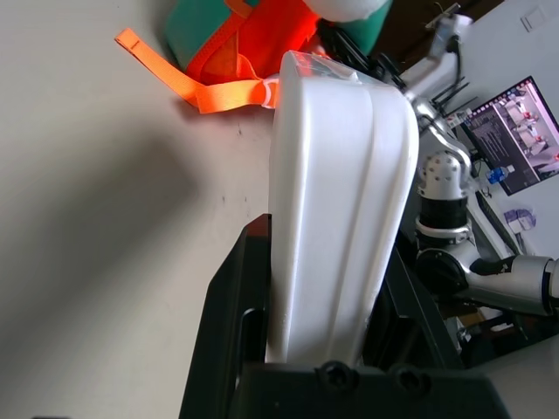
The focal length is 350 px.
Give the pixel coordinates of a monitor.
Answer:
(524,131)

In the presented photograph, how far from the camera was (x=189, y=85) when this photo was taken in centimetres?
34.4

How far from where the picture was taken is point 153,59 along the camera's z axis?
333mm
